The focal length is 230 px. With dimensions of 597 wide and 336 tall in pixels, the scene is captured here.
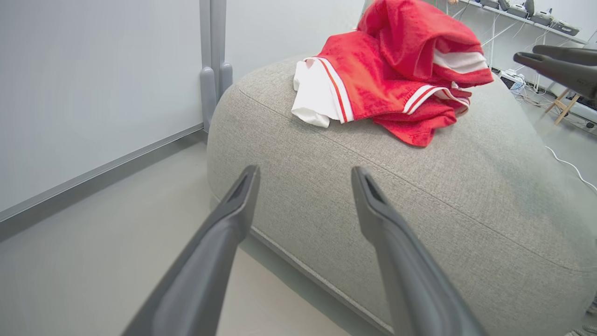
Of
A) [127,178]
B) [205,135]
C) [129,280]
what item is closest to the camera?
[129,280]

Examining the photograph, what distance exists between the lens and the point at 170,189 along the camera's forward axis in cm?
54.5

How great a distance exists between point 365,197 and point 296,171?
202mm

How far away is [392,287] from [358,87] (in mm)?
237

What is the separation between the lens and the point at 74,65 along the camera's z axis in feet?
1.13

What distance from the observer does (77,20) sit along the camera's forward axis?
1.050 ft

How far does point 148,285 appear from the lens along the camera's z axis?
1.264 ft

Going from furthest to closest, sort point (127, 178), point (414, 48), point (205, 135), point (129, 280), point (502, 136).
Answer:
point (205, 135) > point (127, 178) > point (129, 280) > point (502, 136) > point (414, 48)

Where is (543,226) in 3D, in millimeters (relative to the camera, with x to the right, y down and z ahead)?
(257, 70, 225)

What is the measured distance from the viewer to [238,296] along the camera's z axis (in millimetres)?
408

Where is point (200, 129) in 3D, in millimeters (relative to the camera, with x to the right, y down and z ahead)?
(-288, -91, 658)

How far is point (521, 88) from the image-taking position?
7.845 ft

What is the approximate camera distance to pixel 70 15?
0.31 meters

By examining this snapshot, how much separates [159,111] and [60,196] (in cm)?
27.6

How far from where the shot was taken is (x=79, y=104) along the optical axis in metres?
0.38

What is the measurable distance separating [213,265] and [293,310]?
1.411ft

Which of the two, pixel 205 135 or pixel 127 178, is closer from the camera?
pixel 127 178

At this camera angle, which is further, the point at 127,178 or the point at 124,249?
the point at 127,178

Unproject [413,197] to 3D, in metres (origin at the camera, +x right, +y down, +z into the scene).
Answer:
(0.124, 0.041, 0.245)

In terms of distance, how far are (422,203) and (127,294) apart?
1.565 ft

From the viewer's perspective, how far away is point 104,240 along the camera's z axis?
0.42 meters

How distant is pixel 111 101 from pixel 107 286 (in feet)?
1.09

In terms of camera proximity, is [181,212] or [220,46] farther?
[220,46]
